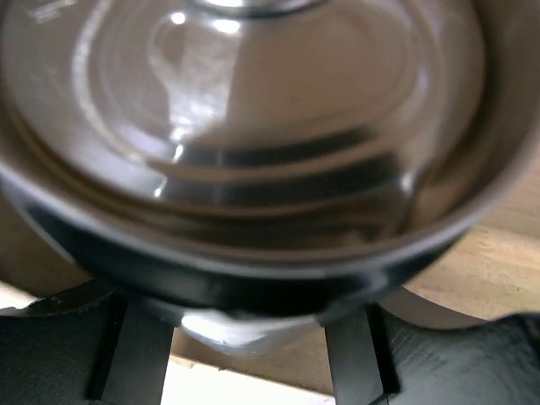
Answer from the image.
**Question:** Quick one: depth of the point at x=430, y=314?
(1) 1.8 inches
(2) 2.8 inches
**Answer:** 2

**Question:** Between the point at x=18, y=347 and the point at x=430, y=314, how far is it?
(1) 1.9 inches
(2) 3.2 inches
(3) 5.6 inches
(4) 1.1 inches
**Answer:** 2

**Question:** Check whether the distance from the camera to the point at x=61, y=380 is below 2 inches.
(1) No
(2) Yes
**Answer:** 1

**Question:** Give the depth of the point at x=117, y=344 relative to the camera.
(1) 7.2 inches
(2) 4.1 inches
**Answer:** 2

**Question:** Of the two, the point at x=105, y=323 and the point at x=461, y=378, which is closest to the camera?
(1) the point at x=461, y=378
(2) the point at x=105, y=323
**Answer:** 1

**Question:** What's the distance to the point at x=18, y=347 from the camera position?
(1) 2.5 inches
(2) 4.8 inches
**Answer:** 1

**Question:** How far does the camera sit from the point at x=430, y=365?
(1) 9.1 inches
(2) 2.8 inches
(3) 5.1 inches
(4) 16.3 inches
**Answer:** 2

